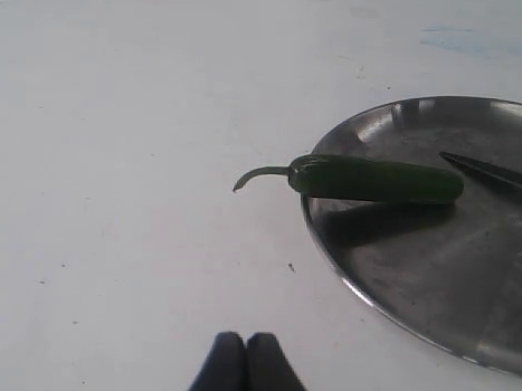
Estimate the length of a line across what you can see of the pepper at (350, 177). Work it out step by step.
True span ≈ 13.2 cm
Opposite edges: (252, 170), (463, 186)
Apparent span = √((463 - 252)² + (186 - 170)²) = 212 px
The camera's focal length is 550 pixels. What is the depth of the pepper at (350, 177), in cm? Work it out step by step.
Depth = focal length × true span / apparent span = 550 × 13.2 / 212 = 34.2 cm
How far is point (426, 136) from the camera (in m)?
0.41
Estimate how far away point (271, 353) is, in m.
0.11
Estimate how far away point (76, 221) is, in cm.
33.4
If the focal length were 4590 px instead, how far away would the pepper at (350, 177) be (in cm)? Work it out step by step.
Depth = focal length × true span / apparent span = 4590 × 13.2 / 212 = 285.8 cm
